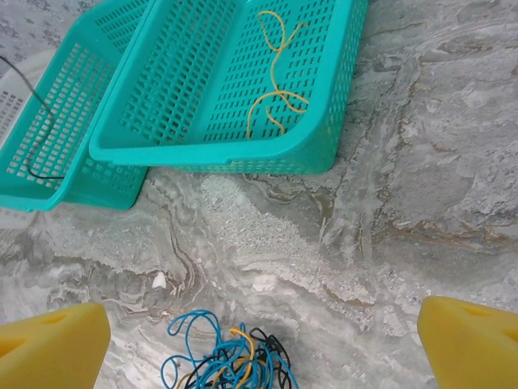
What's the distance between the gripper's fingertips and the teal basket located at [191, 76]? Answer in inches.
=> roughly 14.7 in
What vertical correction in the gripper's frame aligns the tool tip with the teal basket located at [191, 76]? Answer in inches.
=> up: 1.4 in
